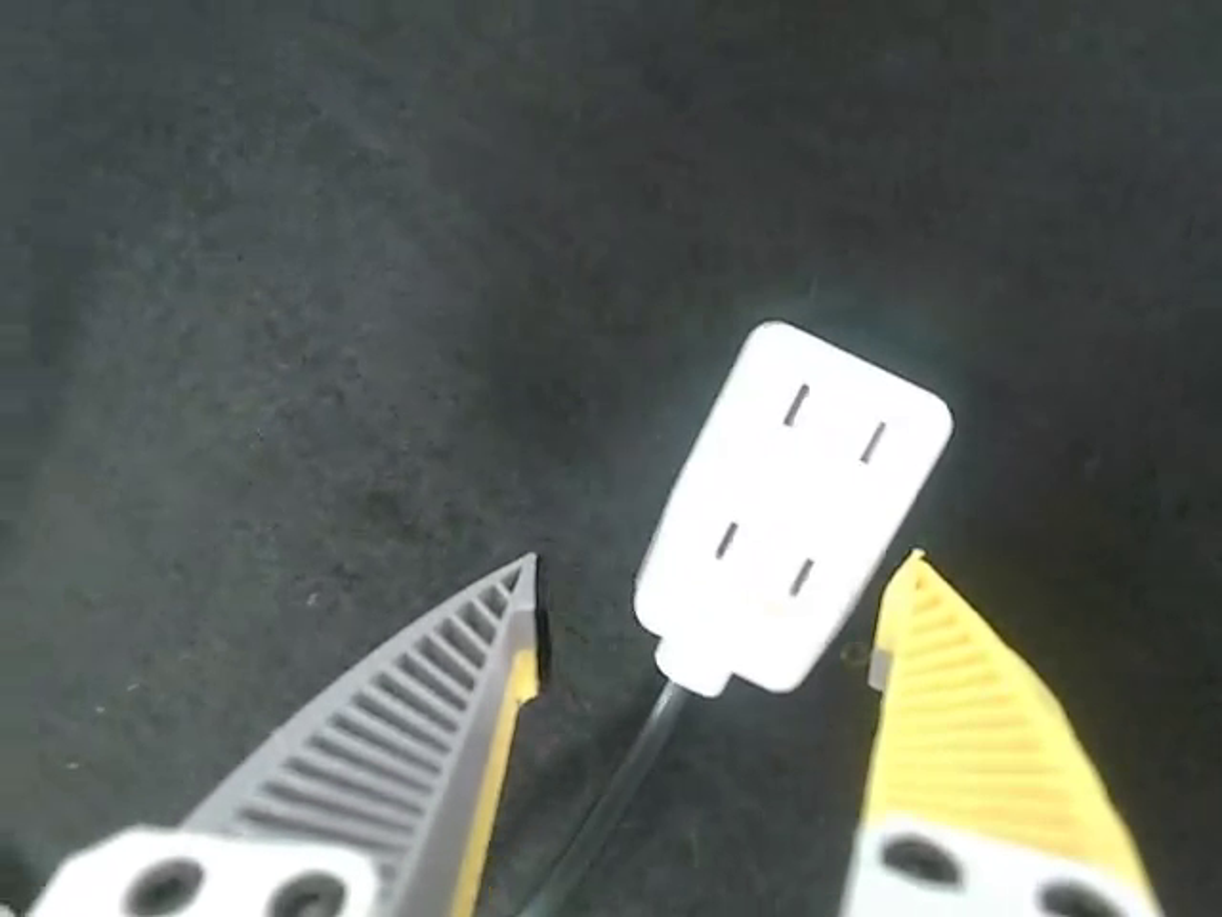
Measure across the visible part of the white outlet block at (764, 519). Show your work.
Actual size ≈ 3.2 cm
Edges: (677, 476), (874, 574)
Size in pixels = √((874 - 677)² + (574 - 476)²) = 220 px
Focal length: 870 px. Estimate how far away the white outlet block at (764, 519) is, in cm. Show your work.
Depth = focal length × actual size / size in pixels = 870 × 3.2 / 220 = 12.7 cm
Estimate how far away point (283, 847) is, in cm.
7.4
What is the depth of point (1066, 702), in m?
0.140
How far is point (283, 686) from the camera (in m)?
0.152
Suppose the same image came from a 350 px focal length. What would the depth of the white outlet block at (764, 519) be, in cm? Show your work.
Depth = focal length × actual size / size in pixels = 350 × 3.2 / 220 = 5.1 cm
